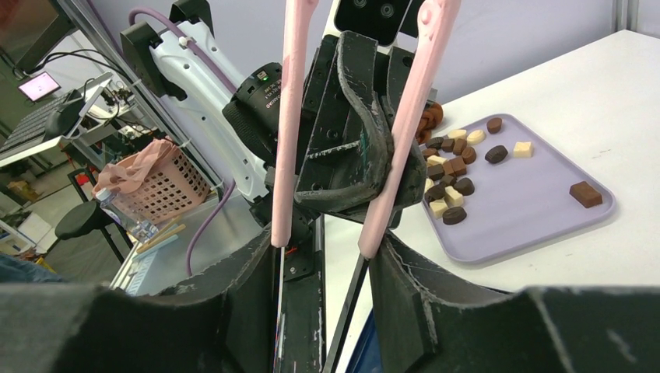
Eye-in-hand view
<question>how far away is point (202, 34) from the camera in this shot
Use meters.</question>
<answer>0.353</answer>
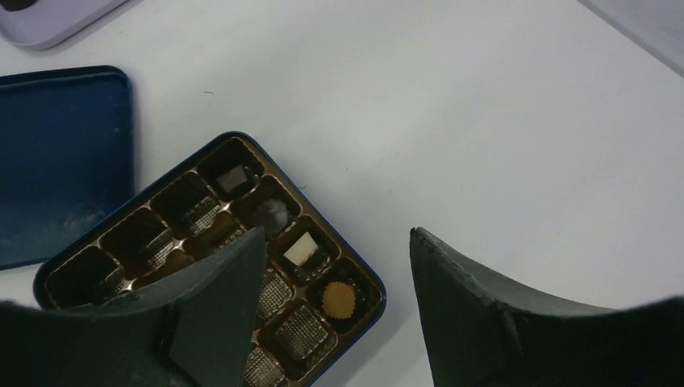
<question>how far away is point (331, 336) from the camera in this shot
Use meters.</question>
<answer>0.254</answer>
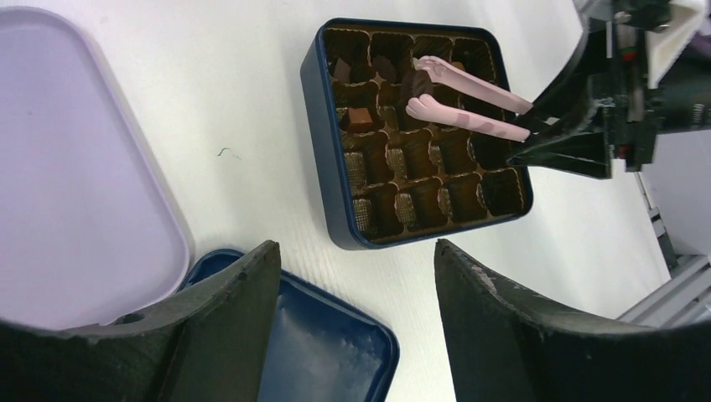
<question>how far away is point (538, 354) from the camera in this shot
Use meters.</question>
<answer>0.063</answer>
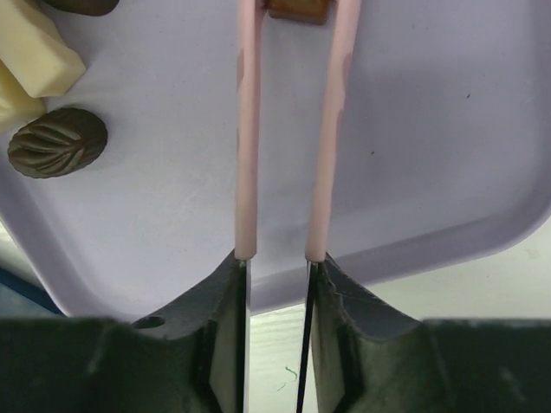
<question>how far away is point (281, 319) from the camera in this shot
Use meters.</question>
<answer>0.184</answer>
